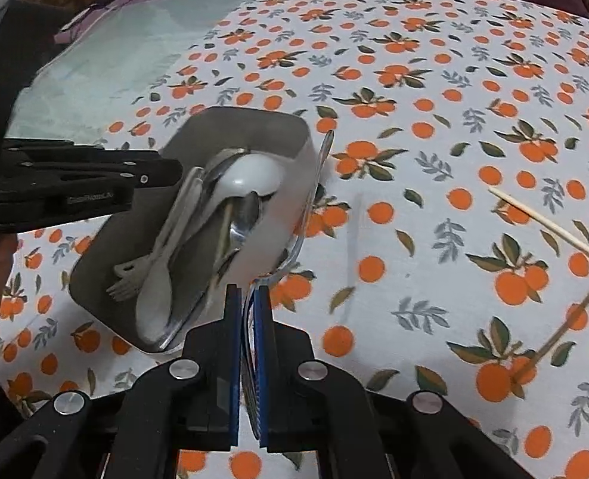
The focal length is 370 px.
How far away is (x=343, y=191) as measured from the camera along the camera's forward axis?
11.85 inches

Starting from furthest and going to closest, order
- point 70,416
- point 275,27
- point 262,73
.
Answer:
point 275,27, point 262,73, point 70,416

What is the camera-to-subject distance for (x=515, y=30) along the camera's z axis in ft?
1.278

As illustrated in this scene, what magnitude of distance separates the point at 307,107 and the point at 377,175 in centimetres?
11.6

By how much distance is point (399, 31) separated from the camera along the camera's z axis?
42.3 cm

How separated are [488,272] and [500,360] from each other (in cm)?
6.4

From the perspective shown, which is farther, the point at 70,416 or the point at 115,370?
the point at 115,370

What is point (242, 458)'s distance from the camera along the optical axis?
203 mm

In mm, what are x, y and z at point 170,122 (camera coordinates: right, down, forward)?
(-148, -140, 407)

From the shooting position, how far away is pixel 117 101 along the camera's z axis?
1.579 feet

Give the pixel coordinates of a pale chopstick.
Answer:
(578,246)

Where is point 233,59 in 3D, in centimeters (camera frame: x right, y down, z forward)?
(-7.9, -24.8, 46.0)

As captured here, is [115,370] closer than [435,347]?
No

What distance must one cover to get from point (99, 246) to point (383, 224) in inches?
8.71

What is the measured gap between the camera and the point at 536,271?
228 mm

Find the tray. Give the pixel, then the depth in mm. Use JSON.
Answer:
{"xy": [276, 237], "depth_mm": 262}

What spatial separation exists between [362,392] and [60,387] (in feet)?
0.924

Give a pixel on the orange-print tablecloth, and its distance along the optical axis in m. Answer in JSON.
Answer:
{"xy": [458, 91], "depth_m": 0.340}

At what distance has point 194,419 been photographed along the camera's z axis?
0.229 ft

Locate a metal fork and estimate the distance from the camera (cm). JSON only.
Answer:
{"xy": [312, 192], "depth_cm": 29.7}

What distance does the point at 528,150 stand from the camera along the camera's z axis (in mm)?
283
